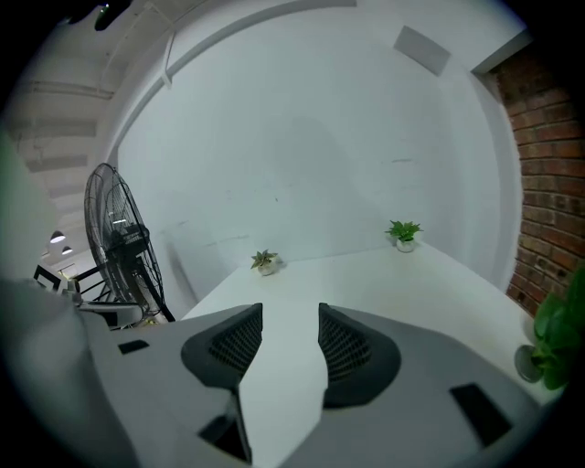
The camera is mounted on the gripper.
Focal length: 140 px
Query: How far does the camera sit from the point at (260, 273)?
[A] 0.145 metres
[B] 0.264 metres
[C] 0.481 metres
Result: C
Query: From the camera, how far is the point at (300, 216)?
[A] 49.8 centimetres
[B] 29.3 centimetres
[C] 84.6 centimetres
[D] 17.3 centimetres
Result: A
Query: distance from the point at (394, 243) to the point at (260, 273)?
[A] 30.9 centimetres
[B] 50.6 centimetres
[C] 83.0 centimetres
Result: B
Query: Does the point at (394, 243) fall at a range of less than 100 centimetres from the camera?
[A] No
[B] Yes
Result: B
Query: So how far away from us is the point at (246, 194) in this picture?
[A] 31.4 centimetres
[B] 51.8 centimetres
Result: B
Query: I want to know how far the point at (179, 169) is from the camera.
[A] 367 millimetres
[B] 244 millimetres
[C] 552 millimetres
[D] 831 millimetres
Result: C
